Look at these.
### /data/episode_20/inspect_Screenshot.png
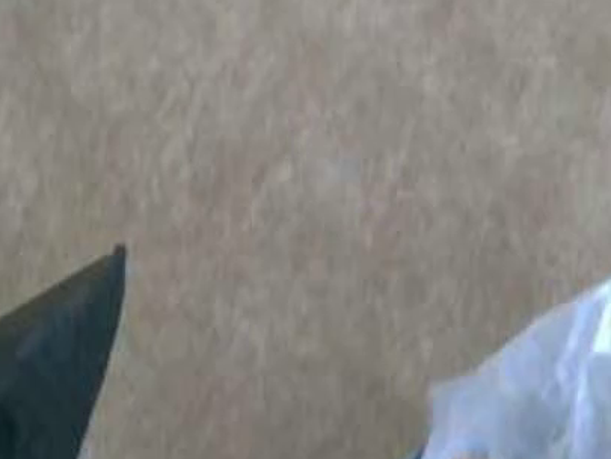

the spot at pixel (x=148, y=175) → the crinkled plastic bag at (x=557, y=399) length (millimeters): 357
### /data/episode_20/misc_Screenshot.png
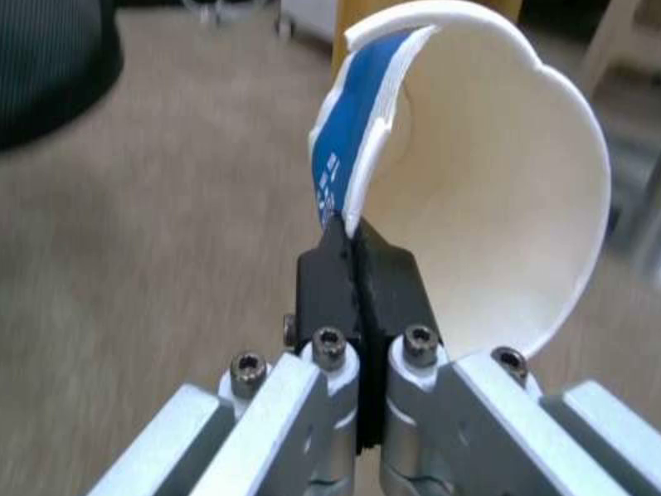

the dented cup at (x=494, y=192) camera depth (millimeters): 198
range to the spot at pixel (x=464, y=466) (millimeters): 79
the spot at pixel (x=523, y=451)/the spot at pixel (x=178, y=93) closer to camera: spot at pixel (x=523, y=451)
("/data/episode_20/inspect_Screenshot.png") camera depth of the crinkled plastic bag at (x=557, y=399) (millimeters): 197
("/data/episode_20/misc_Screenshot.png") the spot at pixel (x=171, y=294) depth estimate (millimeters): 454
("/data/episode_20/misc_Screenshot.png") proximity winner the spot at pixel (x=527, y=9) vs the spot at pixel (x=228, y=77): spot at pixel (x=228, y=77)
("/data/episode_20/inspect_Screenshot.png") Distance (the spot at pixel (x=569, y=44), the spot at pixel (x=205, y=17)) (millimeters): 313
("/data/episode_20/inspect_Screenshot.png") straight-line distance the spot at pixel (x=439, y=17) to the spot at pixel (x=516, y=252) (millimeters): 164
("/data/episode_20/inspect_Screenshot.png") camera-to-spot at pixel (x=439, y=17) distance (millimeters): 615
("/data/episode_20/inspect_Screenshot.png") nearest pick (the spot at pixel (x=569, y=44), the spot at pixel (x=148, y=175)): spot at pixel (x=148, y=175)
